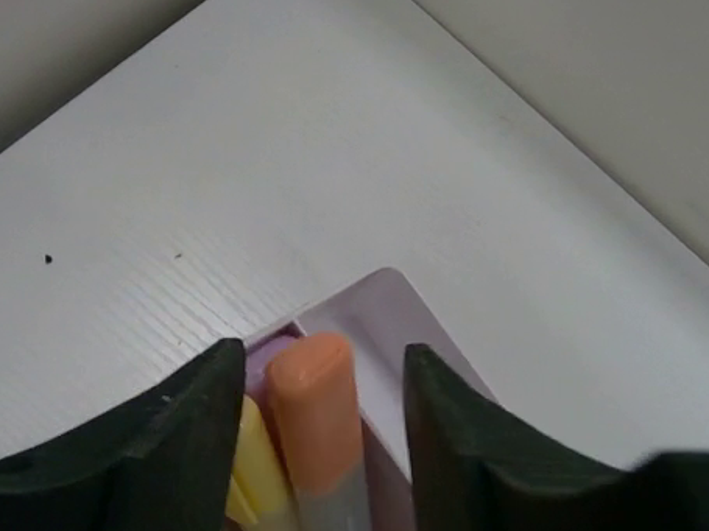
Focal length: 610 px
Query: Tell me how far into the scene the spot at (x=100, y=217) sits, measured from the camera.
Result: about 10.5 inches
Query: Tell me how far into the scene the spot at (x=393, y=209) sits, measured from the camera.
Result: about 12.0 inches
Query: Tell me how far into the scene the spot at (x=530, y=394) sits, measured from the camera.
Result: about 11.4 inches
